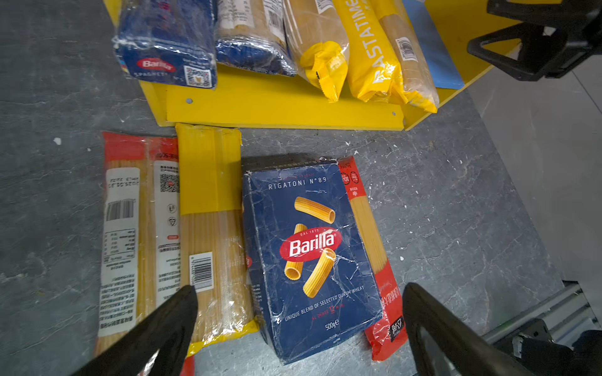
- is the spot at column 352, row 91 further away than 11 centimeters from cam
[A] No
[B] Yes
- B
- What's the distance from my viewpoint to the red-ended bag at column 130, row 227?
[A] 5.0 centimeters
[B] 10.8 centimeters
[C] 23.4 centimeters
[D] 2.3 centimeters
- C
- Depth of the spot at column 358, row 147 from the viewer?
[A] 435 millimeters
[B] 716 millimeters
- A
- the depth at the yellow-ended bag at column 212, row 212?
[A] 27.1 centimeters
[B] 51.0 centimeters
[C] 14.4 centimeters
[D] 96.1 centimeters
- A
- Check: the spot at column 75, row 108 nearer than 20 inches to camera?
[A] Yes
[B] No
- A
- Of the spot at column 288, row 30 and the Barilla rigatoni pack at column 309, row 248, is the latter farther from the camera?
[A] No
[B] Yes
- B
